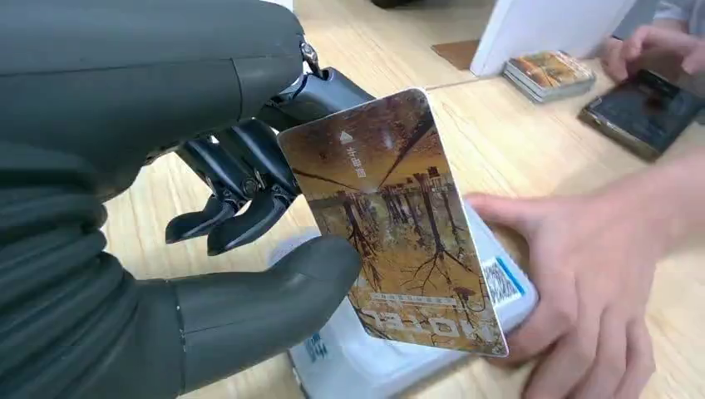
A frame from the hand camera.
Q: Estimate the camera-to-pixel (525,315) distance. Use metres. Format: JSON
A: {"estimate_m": 0.165}
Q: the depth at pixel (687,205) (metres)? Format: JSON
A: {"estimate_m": 0.194}
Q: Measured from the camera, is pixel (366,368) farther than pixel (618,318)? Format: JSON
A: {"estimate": false}
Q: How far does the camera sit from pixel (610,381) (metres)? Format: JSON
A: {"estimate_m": 0.153}
